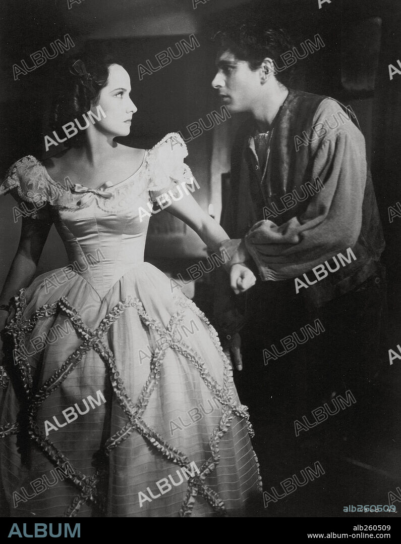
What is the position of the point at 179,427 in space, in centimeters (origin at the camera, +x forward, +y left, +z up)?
(149, 7, -52)

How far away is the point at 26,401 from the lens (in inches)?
60.7

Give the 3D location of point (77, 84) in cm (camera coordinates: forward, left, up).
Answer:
(158, 44, 67)

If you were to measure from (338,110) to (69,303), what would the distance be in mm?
1167

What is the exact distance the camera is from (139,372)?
1.48 meters

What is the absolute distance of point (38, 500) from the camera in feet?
5.00

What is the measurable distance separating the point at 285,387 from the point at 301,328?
220 mm

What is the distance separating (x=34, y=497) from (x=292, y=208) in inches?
53.2

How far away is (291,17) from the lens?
1595 mm

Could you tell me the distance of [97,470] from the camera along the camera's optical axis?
1.48 meters

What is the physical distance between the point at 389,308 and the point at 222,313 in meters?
0.62

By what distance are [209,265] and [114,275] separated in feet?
1.11

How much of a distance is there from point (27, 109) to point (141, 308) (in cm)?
86

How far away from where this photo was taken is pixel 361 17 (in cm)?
160

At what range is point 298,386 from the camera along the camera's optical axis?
1.59 meters

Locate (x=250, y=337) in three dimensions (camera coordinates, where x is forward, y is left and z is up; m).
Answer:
(1.58, -0.18, -0.24)

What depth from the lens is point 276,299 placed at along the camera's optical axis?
1580 millimetres

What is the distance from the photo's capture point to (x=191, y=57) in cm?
159
